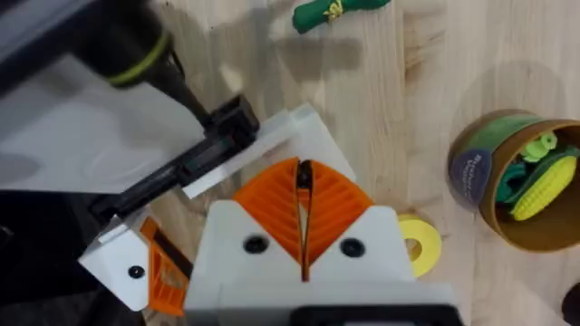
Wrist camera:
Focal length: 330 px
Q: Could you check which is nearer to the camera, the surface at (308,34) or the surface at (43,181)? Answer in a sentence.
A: Of the two, the surface at (308,34) and the surface at (43,181), the one nearest the camera is the surface at (43,181).
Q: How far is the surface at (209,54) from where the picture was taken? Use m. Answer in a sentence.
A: Looking through the camera, the surface at (209,54) is about 0.347 m away.
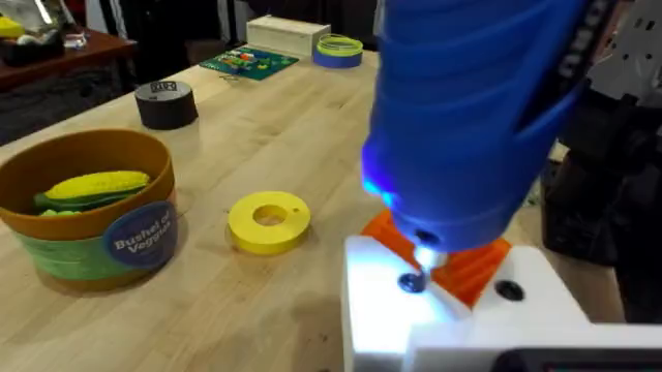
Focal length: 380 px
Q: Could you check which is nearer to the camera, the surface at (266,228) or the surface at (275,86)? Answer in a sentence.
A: Of the two, the surface at (266,228) and the surface at (275,86), the one nearest the camera is the surface at (266,228).
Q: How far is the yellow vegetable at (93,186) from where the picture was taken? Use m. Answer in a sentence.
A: Looking through the camera, the yellow vegetable at (93,186) is about 0.345 m away.
